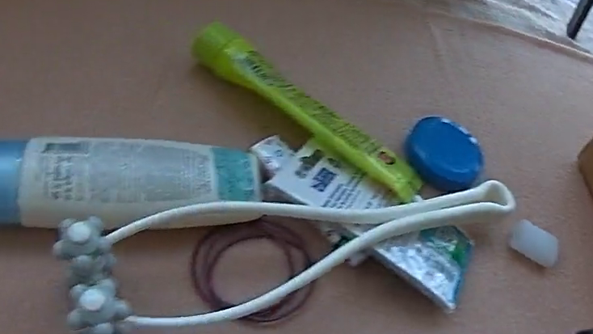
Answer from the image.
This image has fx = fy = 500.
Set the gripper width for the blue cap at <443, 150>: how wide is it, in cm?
4.9 cm
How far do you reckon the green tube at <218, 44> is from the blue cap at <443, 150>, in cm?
14.4 cm
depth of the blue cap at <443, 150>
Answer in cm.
28.3 cm
